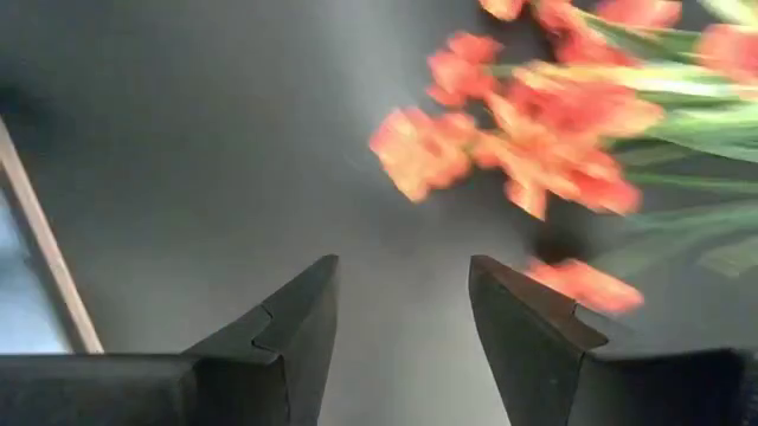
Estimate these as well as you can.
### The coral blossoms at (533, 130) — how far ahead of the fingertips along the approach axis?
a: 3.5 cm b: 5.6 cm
b

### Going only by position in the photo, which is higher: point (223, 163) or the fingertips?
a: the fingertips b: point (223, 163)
b

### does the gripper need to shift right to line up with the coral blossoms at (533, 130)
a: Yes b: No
a

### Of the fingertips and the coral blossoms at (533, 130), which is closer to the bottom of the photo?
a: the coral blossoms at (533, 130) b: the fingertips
b

